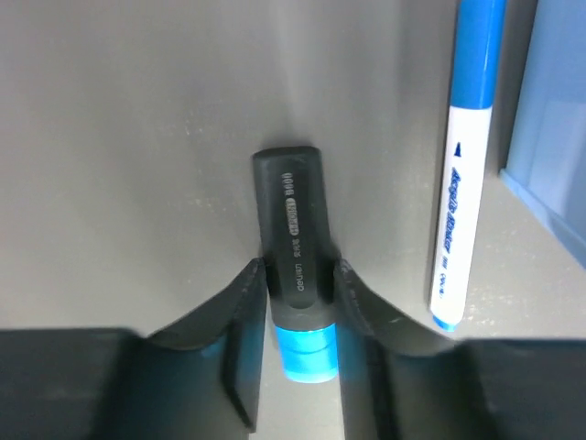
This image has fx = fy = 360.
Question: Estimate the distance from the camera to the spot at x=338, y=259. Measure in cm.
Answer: ~14.3 cm.

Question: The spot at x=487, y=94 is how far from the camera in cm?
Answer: ~10.6 cm.

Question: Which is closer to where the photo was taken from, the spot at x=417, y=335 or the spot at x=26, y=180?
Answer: The spot at x=417, y=335.

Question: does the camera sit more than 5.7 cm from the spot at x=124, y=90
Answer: Yep.

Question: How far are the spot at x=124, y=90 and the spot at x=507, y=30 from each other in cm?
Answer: ~12.2 cm.

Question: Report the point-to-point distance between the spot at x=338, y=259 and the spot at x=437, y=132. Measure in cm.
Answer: ~5.9 cm.

